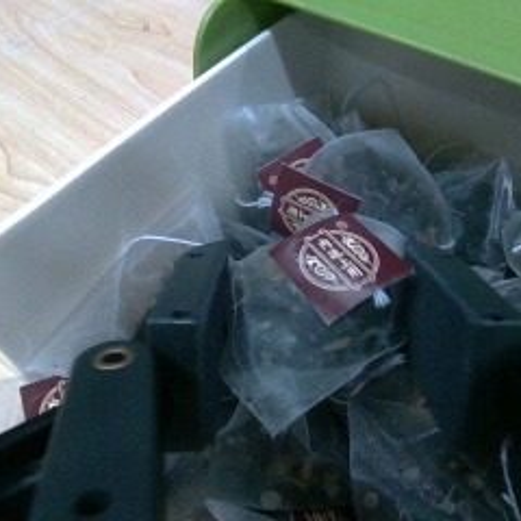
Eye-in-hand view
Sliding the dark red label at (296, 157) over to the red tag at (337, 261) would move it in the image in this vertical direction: down.
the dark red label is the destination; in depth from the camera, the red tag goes farther
